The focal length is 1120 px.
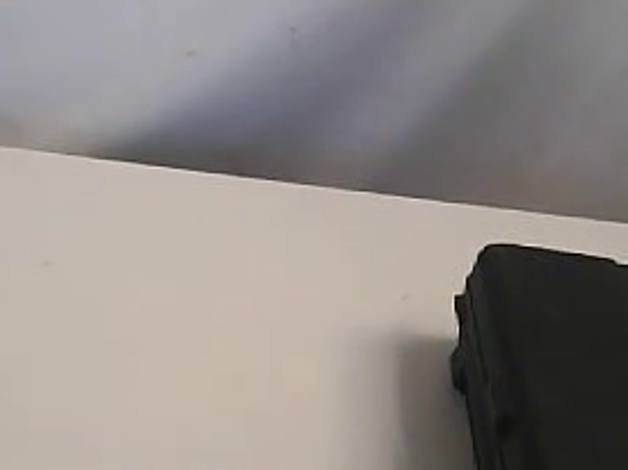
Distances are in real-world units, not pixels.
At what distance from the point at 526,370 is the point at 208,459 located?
0.13 meters

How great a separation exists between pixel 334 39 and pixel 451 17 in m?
0.08

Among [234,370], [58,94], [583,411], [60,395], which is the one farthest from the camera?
[58,94]

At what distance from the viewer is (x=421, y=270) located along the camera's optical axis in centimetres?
61.8

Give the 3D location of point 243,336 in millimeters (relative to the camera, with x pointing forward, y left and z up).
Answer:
(527, 33, -48)

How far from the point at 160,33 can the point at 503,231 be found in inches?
12.03

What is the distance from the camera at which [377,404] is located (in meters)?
0.49

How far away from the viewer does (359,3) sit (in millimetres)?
832

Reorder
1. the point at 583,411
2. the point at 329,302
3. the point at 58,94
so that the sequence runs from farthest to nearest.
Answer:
the point at 58,94 → the point at 329,302 → the point at 583,411

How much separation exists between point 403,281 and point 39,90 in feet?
1.23

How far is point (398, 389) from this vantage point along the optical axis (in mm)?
508

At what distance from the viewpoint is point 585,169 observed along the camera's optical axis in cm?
91.0

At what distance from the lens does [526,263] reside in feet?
1.69

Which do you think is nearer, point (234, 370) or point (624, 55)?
point (234, 370)

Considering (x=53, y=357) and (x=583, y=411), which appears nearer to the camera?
(x=583, y=411)

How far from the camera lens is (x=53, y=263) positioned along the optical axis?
566 millimetres

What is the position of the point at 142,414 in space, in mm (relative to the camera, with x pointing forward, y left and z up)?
(459, 71, -75)

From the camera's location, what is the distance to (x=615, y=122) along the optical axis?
0.89 metres

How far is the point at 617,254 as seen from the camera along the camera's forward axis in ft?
2.21

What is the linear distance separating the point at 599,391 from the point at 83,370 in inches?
8.31

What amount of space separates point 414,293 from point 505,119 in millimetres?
328

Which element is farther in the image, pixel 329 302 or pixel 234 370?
pixel 329 302

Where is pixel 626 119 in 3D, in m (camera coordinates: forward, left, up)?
(0.892, -0.231, 0.085)
